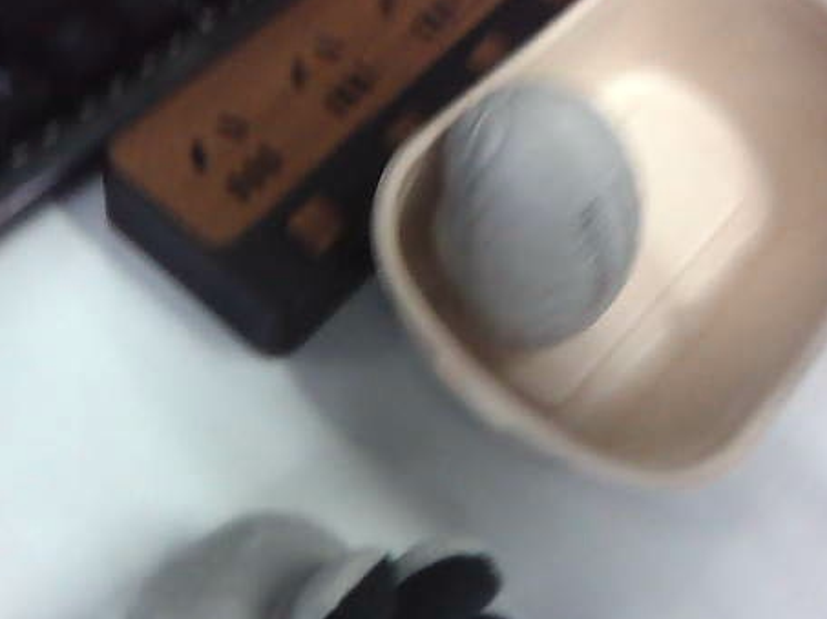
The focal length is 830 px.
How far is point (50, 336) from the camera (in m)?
0.228
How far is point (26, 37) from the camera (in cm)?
21.7
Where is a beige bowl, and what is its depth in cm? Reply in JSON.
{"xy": [731, 79], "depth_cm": 28.9}
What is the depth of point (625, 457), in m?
0.213
